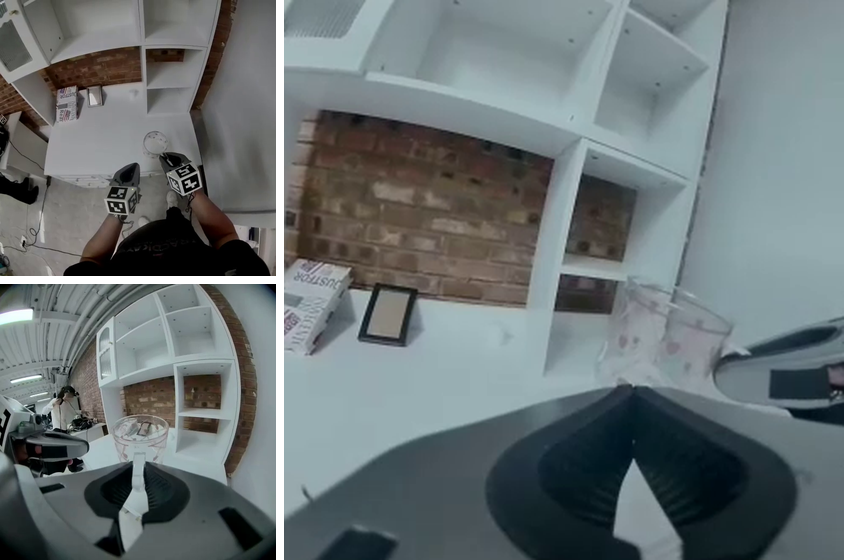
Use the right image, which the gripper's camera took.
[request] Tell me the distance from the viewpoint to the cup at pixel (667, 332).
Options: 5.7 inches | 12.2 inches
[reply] 5.7 inches
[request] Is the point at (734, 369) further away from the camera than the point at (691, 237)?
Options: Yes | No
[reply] No
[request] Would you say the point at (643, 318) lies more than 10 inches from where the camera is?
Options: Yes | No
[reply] No
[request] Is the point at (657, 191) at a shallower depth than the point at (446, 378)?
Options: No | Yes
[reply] No
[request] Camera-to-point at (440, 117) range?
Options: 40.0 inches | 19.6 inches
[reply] 19.6 inches
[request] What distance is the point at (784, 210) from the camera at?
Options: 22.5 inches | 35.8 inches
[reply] 22.5 inches
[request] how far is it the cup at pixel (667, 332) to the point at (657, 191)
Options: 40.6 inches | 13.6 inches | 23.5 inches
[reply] 23.5 inches
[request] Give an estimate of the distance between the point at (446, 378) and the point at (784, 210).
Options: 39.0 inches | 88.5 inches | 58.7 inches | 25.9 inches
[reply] 39.0 inches
